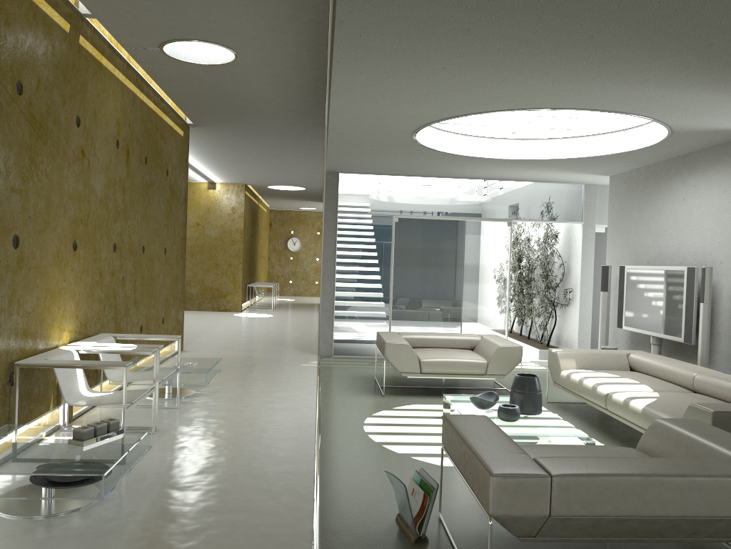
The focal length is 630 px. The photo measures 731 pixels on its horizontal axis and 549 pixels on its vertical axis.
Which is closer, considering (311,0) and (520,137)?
(311,0)

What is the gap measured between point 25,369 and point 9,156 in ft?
4.71

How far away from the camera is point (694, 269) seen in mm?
6279

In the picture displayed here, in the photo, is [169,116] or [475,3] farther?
[169,116]

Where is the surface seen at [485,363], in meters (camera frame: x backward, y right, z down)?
(-6.69, 1.26, 0.94)

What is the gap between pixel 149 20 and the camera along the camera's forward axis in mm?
5154

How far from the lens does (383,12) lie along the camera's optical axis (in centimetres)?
330

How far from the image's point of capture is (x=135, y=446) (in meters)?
3.67

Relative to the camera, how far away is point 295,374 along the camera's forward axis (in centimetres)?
770

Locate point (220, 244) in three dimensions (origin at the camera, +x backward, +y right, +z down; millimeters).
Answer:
(-16220, -3704, -777)

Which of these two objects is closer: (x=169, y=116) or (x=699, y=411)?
(x=699, y=411)

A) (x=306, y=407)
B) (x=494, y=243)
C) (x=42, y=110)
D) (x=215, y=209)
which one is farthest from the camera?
(x=215, y=209)

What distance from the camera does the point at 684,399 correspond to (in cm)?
488

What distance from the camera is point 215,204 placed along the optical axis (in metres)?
16.2

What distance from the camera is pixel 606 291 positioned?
8.16 meters

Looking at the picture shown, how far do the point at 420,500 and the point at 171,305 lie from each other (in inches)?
241

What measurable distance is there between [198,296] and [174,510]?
43.2ft

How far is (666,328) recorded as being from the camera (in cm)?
676

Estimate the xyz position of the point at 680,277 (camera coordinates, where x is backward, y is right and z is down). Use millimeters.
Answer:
(-6529, 3250, 33)

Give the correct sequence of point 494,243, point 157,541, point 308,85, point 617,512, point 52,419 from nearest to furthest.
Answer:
point 617,512, point 157,541, point 52,419, point 308,85, point 494,243

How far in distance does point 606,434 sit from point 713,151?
10.4 feet

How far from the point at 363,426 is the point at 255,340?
225 inches

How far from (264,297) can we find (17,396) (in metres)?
18.7
